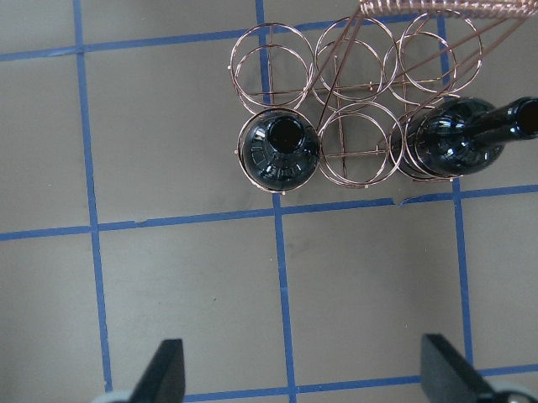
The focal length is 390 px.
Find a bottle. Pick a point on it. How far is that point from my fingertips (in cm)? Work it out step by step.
Where the fingertips would meet: at (300, 345), depth ~ 16.0 cm
Bottle: at (460, 138), depth ~ 33.8 cm
Ahead = object depth - fingertip depth = 33.8 - 16.0 = 17.8 cm
Right of the fingertips ~ 15.1 cm
Down from the fingertips ~ -11.3 cm
Total distance = sqrt(ahead**2 + right**2 + down**2) = sqrt(17.8**2 + 15.1**2 + (-11.3)**2) = 25.9 cm
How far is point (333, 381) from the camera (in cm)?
51.8
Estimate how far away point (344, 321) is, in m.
0.517
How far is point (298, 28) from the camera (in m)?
0.514
